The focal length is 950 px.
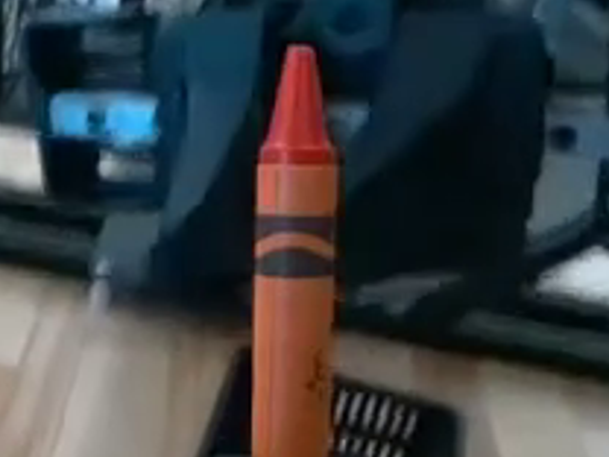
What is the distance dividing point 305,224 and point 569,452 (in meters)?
0.476

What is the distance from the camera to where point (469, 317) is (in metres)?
0.598

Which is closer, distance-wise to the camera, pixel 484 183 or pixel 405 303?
pixel 484 183

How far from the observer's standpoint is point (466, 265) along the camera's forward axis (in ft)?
0.697

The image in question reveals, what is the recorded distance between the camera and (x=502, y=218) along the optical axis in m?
0.214

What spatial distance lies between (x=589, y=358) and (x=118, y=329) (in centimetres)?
28.8

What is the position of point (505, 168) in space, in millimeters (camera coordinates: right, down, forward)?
(42, -12, 211)

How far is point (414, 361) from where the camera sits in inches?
22.63

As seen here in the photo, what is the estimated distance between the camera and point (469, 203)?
0.694 feet

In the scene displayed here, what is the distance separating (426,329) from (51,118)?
366 millimetres

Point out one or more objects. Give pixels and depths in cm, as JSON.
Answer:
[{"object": "orange-red crayon", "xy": [291, 247], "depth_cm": 9.7}]

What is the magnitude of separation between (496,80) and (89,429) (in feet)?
1.044

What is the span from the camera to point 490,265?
0.217 m

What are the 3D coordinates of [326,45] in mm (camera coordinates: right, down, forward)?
(5, -43, 233)

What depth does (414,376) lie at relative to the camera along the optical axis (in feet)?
1.836

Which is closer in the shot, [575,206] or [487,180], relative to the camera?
[487,180]

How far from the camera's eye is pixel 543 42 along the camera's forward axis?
8.14 inches

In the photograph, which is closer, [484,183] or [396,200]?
[396,200]
